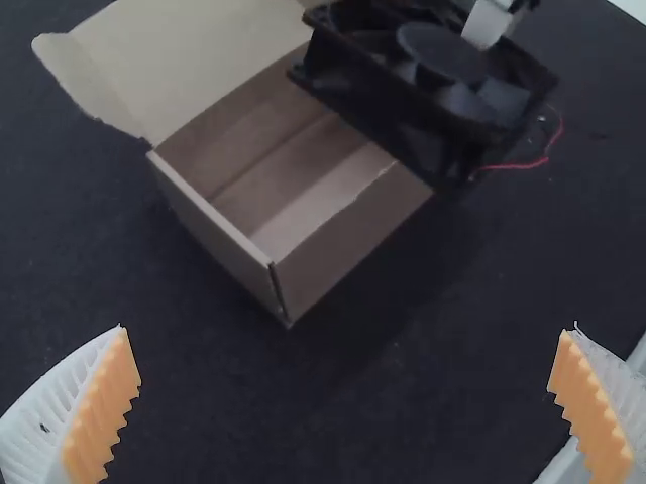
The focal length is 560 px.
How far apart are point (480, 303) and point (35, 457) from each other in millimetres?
337

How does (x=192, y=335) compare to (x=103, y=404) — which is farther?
(x=192, y=335)

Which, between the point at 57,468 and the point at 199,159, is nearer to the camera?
the point at 57,468

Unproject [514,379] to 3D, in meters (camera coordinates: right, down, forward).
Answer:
(0.113, 0.087, 0.355)

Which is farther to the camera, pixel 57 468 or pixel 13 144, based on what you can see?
pixel 13 144

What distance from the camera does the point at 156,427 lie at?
34.1 centimetres

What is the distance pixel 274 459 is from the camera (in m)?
0.33

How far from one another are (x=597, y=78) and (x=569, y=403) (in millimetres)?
487

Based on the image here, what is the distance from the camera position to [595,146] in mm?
455

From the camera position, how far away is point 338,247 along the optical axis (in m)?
0.35

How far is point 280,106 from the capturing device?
0.42 metres

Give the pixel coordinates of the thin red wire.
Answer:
(515, 164)

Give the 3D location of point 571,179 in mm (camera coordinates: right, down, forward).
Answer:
(190, -61, 436)

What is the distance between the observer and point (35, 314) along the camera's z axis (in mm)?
382

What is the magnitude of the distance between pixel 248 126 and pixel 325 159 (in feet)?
0.23

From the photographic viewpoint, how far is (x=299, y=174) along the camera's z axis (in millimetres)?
438

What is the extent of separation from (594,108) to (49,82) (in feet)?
1.91

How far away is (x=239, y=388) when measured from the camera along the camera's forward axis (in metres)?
0.36
